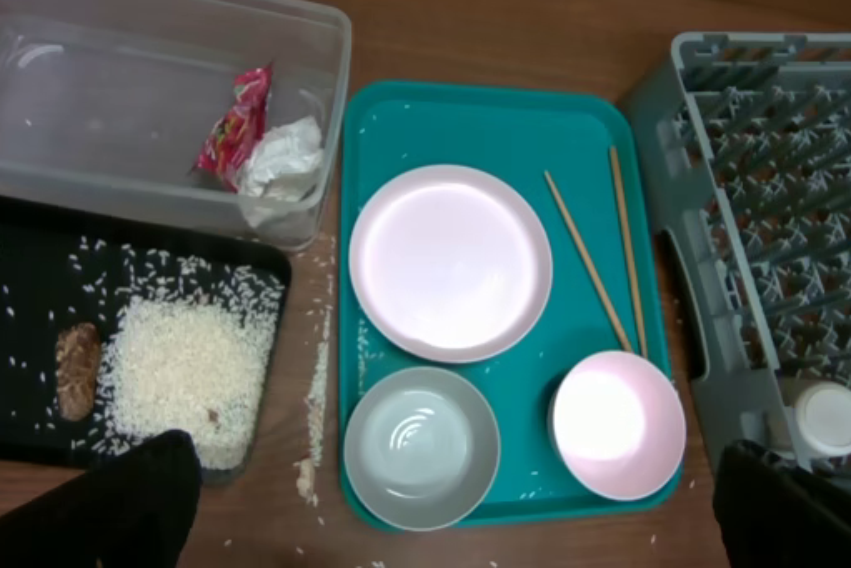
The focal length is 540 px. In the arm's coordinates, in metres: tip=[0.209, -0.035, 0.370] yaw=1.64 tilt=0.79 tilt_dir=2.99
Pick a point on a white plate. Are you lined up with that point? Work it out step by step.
White plate: at (452, 269)
Going straight down, the gripper lands at: (360, 445)
Offset right in the image ≈ 0.075 m
Offset up in the image ≈ 0.157 m
Image right, in the arm's axes = (cos(yaw), sin(yaw)) = (cos(1.64), sin(1.64)) = (-0.069, 0.998)
Image up, in the arm's axes = (-sin(yaw), cos(yaw)) = (-0.998, -0.069)
Move = offset right * image right + offset up * image up = 0.075 * (-0.069, 0.998) + 0.157 * (-0.998, -0.069) = (-0.162, 0.064) m
New position = tip + move = (0.209, -0.035) + (-0.162, 0.064) = (0.047, 0.029) m
Distance to move = sqrt((-0.162)^2 + 0.064^2) = 0.174 m
Lined up (within 0.02 m)? 0.174 >= 0.02, so no
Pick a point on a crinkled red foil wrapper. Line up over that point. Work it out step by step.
Crinkled red foil wrapper: at (237, 132)
Going straight down, the gripper lands at: (360, 445)
Offset right in the image ≈ -0.121 m
Offset up in the image ≈ 0.253 m
Image right, in the arm's axes = (cos(yaw), sin(yaw)) = (cos(1.64), sin(1.64)) = (-0.069, 0.998)
Image up, in the arm's axes = (-sin(yaw), cos(yaw)) = (-0.998, -0.069)
Move = offset right * image right + offset up * image up = -0.121 * (-0.069, 0.998) + 0.253 * (-0.998, -0.069) = (-0.244, -0.138) m
New position = tip + move = (0.209, -0.035) + (-0.244, -0.138) = (-0.035, -0.173) m
Distance to move = sqrt((-0.244)^2 + (-0.138)^2) = 0.280 m
Lined up before the move (within 0.02 m)? 0.280 >= 0.02, so no
